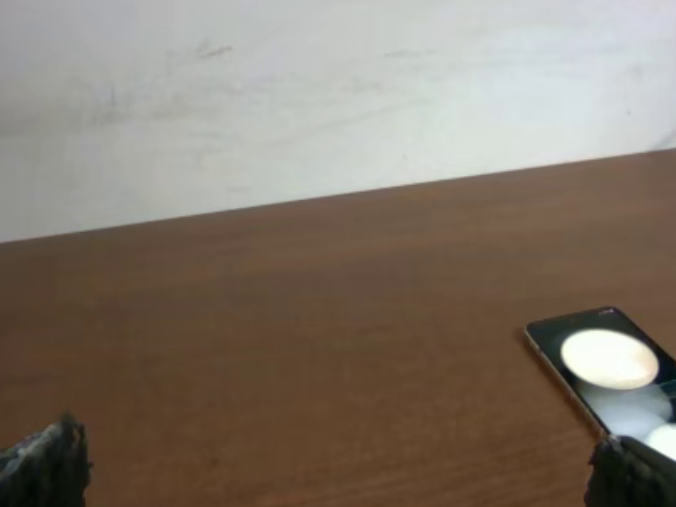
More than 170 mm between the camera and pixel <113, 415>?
Yes
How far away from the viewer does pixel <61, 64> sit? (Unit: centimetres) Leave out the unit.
54
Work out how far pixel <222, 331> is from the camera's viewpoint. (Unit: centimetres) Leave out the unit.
42
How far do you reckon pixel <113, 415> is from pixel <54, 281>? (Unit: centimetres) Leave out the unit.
23
